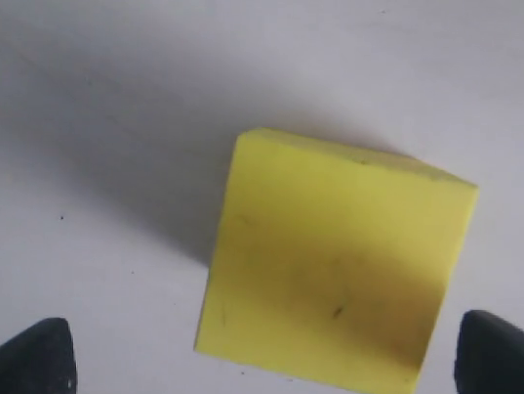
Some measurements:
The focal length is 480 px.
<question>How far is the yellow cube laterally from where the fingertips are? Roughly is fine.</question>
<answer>Right by 0.02 m.</answer>
